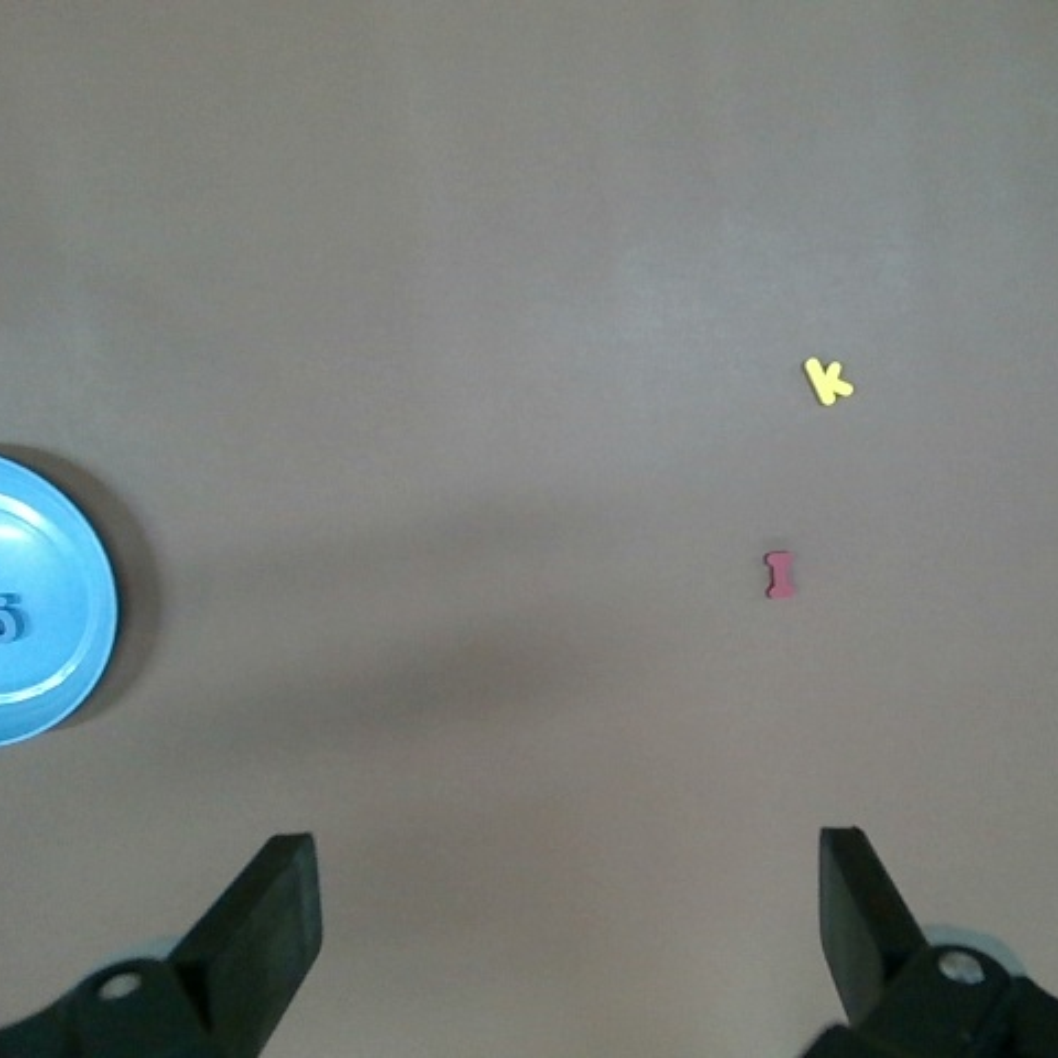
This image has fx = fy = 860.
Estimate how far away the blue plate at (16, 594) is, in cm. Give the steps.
Physical size ≈ 18.4 cm
Opposite edges: (16, 466), (16, 741)
Apparent size = 741 - 466 = 275 px
Depth = focal length × physical size / apparent size = 860 × 18.4 / 275 = 57.5 cm
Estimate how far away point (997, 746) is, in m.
0.617
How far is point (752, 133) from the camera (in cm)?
54.8
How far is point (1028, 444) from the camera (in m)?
0.586
